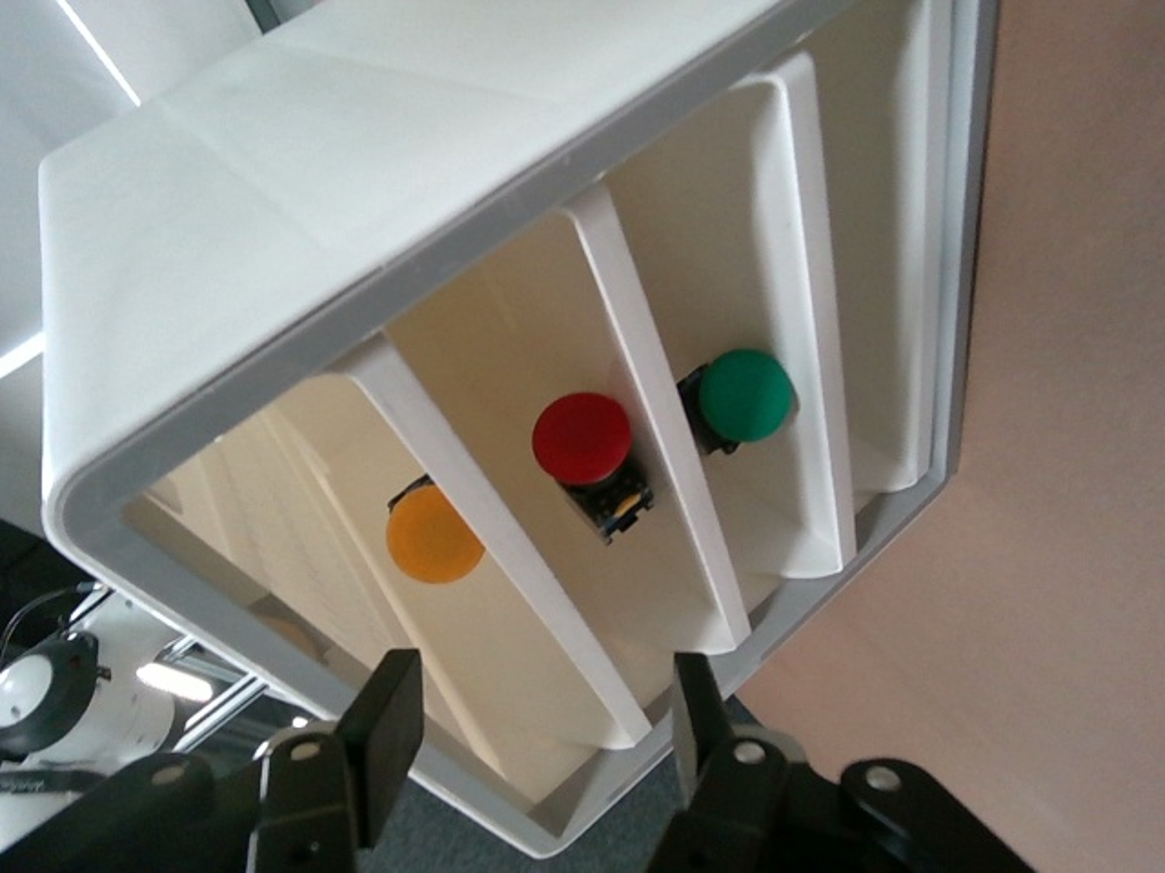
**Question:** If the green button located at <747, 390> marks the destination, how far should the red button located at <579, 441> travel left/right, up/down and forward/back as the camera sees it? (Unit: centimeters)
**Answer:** 7 cm right; 2 cm up; 2 cm forward

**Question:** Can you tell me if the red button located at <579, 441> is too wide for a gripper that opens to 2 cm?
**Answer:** yep

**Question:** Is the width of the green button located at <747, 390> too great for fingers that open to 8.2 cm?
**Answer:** nope

